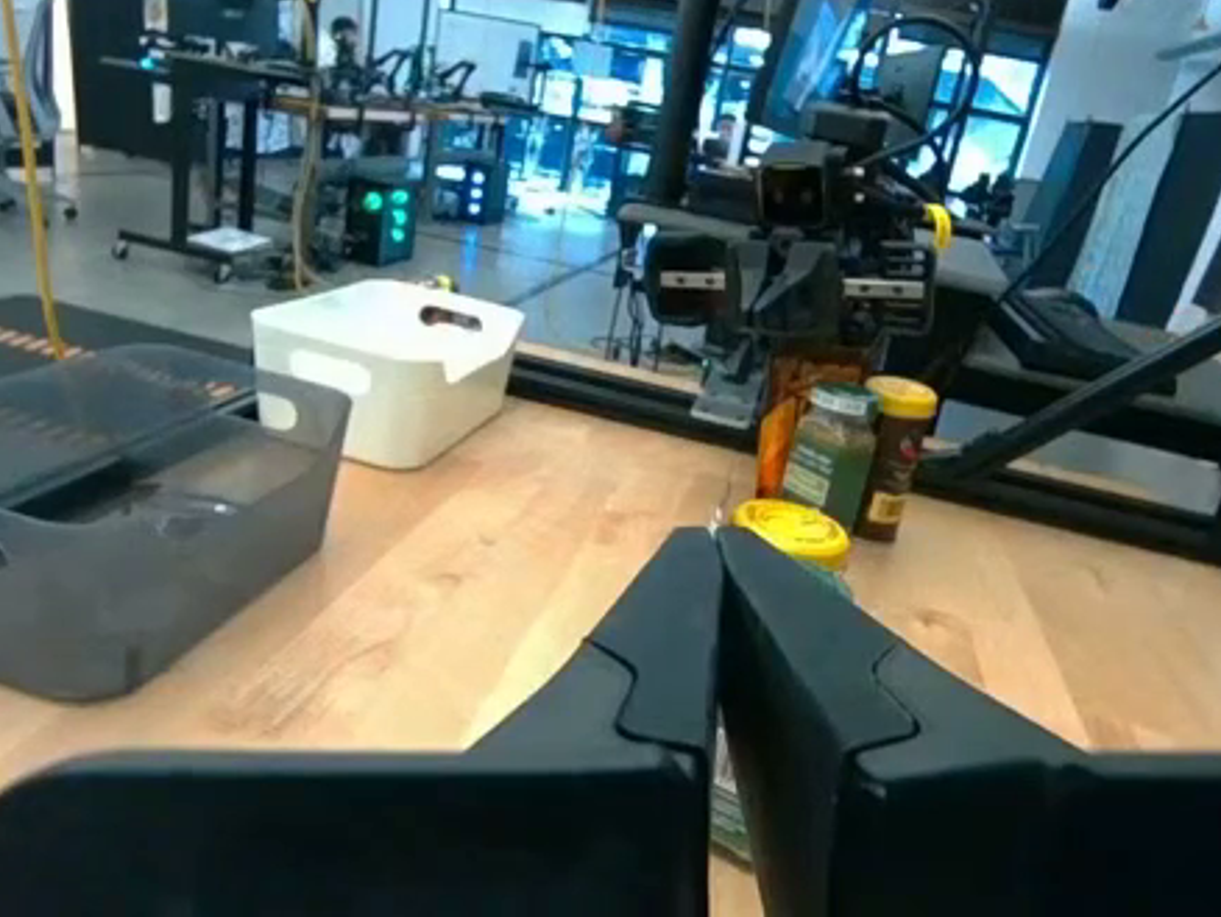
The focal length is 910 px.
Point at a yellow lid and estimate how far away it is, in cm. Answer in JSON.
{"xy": [798, 528], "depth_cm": 35.2}
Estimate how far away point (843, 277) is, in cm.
56.9
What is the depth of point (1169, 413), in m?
0.933
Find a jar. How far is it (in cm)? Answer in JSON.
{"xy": [834, 433], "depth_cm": 57.5}
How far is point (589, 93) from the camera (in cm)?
502.1
